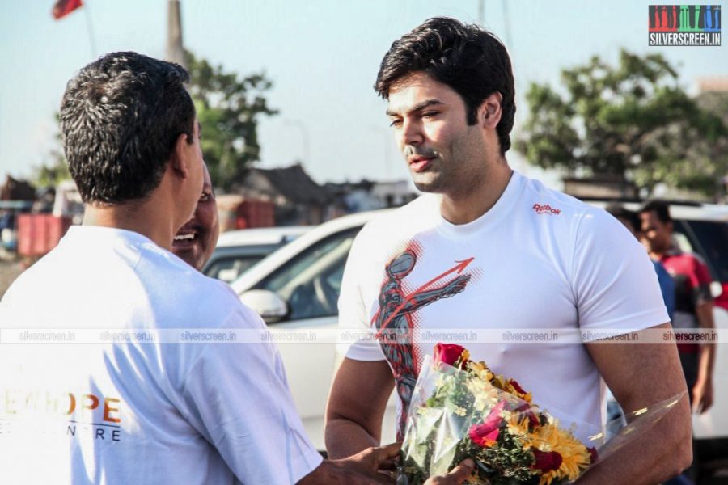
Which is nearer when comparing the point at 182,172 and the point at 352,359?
the point at 182,172

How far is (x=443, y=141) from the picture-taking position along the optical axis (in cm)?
239

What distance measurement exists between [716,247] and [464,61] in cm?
408

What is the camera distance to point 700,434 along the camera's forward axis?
18.4ft

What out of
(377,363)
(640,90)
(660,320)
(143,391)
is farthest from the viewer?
(640,90)

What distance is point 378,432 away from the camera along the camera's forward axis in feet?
8.48

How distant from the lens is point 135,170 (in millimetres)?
1823

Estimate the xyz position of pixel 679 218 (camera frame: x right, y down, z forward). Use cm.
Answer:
(203, -15, 611)

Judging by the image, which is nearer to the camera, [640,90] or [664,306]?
[664,306]

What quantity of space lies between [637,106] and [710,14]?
143 ft

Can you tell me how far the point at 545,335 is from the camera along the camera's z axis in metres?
2.21

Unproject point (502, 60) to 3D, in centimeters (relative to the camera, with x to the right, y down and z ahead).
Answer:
(36, -48, 248)

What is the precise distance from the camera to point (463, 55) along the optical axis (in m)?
2.39

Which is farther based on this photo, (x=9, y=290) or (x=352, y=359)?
(x=352, y=359)

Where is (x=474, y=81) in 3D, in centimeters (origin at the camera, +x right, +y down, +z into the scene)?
(28, -41, 241)

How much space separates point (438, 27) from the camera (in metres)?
2.43

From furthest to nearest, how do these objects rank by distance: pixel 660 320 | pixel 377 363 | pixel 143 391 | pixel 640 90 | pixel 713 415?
pixel 640 90 > pixel 713 415 > pixel 377 363 > pixel 660 320 > pixel 143 391

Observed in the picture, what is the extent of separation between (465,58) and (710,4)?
1.00 metres

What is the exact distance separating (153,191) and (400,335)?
2.62 ft

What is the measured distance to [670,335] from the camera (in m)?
2.16

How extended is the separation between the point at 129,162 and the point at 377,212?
3724mm

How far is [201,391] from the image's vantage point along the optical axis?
67.7 inches

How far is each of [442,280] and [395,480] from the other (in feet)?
1.70
